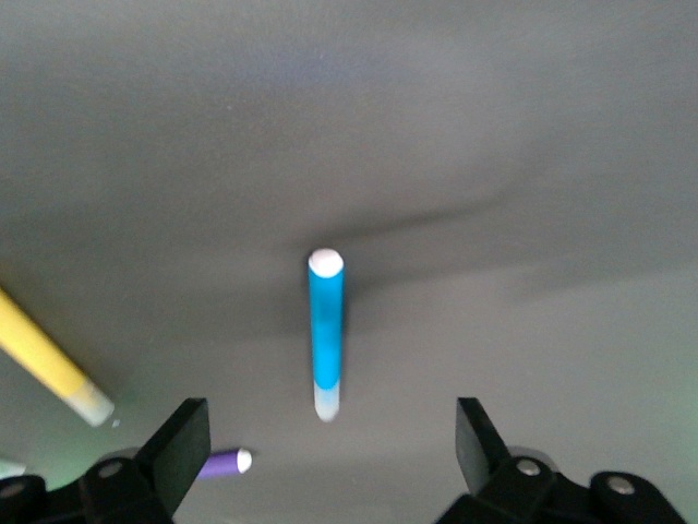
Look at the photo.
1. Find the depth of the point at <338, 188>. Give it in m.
0.167
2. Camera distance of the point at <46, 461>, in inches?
13.0
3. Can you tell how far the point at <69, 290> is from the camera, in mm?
204
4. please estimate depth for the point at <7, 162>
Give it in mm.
158
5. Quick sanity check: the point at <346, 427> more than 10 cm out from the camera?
Yes.
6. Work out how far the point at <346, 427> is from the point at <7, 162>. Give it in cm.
24.1
